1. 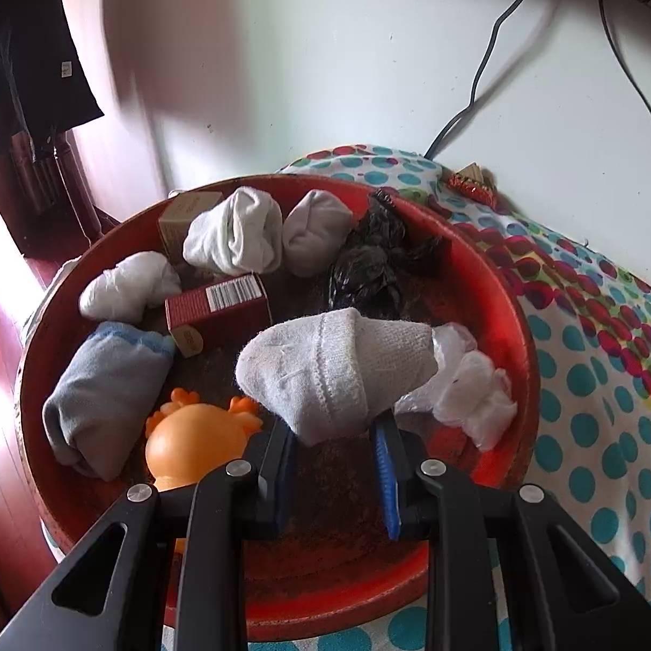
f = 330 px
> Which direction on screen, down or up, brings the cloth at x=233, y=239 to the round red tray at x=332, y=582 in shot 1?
down
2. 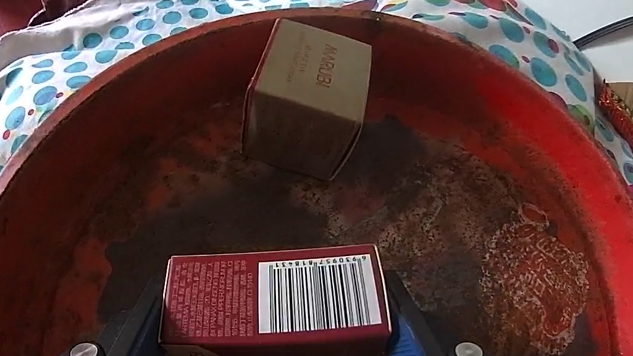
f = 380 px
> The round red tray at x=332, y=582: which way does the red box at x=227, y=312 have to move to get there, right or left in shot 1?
right
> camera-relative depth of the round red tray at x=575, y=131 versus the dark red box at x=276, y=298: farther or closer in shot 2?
farther
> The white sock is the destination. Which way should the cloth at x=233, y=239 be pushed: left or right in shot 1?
right
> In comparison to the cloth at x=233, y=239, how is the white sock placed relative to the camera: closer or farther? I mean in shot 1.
closer
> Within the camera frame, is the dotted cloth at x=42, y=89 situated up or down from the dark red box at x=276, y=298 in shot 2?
up
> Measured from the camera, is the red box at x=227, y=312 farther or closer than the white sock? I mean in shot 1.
farther
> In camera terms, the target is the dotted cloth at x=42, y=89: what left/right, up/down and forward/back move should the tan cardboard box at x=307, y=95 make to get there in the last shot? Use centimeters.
22.9 centimeters to the left, then 5.5 centimeters up, then 17.0 centimeters forward
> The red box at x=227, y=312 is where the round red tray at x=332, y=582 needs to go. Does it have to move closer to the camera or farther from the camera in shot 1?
farther
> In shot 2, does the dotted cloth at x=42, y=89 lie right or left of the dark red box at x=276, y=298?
left
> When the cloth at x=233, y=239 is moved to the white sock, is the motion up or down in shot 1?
down
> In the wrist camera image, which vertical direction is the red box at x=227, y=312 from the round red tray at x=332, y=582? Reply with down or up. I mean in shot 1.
up
